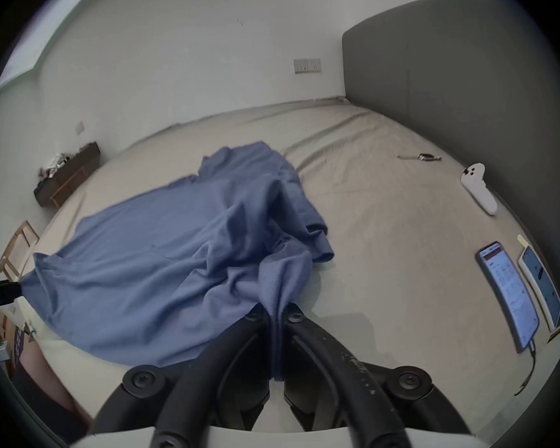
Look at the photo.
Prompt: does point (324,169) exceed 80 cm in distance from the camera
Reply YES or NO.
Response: NO

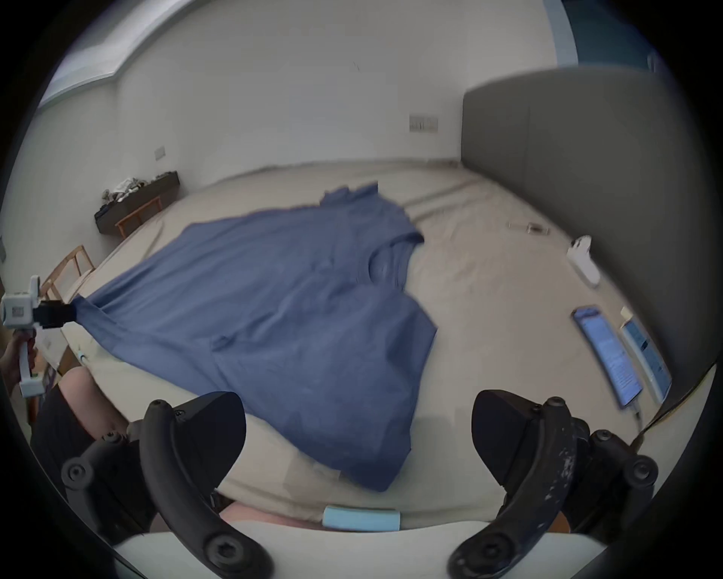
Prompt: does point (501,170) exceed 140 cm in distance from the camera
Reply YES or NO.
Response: NO

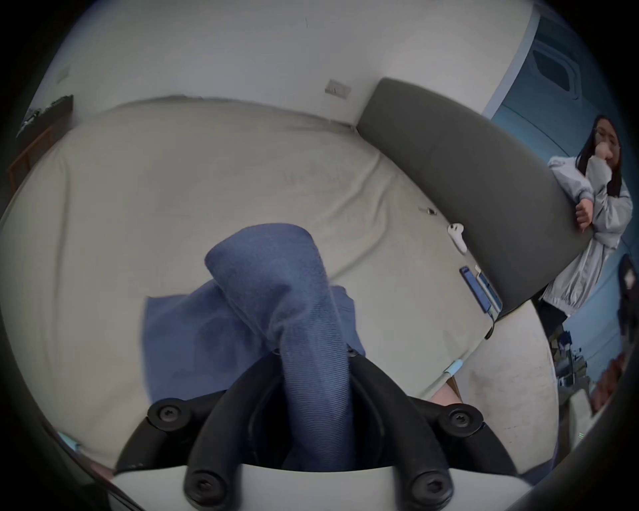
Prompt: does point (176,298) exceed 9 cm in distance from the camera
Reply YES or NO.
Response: YES

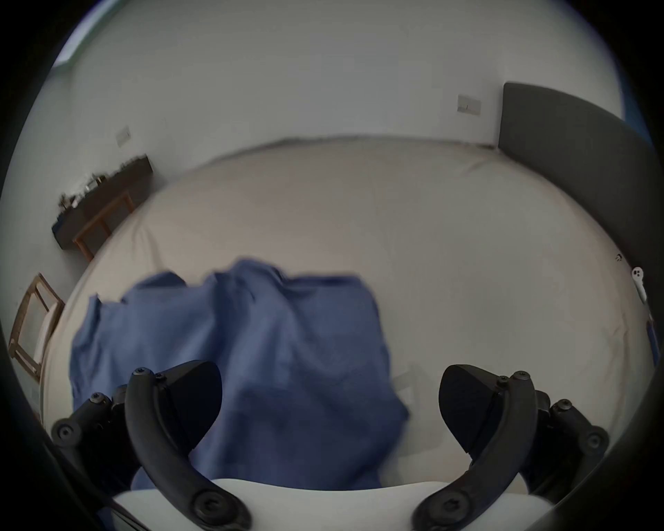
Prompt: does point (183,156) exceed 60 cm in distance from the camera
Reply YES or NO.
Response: YES

